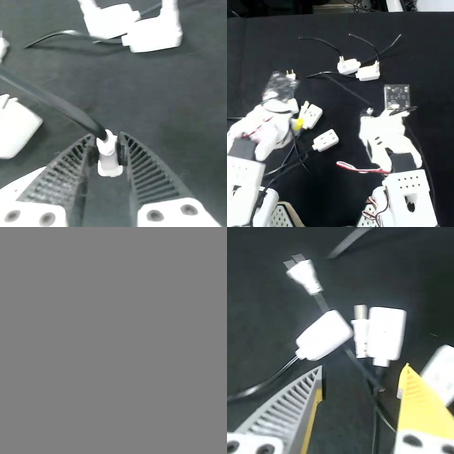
Input: Depth check: which is nearer the camera, point (150, 159) or the small white plug at (109, 166)? Tell me briefly.
Output: Point (150, 159), it seems.
Input: Give me the depth of point (118, 163). Round it. Tell me briefly.
Output: Depth: 13 cm.
Input: What depth would a depth sensor at the camera report for point (34, 112)? Round it. Tell me briefly.
Output: Around 23 cm.
Input: Give me the depth of point (29, 64). Round it. Tell me briefly.
Output: 25 cm, roughly.
Input: So which is further, point (41, 216) or point (226, 45)? Tell me briefly.
Output: Looks like point (226, 45).
Input: Camera distance of point (213, 38)? Round it. Tell me briefly.
Output: 22 cm from the camera.
